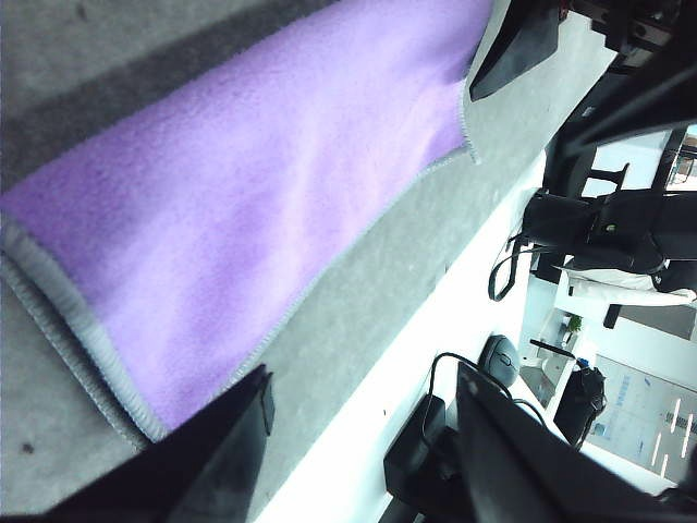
Could you estimate how far point (408, 362) is from the camera?
Options: 23.7 cm | 40.3 cm | 68.7 cm
=> 40.3 cm
Work out how far point (408, 362) is from point (62, 105).
Options: 15.8 cm | 32.4 cm | 66.2 cm | 7.7 cm
=> 32.4 cm
Which is nearer to the camera, would you say: point (393, 19) or point (62, 105)?
Options: point (62, 105) | point (393, 19)
=> point (62, 105)
which is deeper point (214, 470) or point (24, 458)
Options: point (214, 470) | point (24, 458)
=> point (24, 458)
How much distance separates the camera from point (62, 408)?
Options: 7.5 cm | 15.3 cm
=> 15.3 cm
What's the distance to point (471, 126) from the camera position?
Options: 67.0 cm | 36.2 cm
=> 36.2 cm
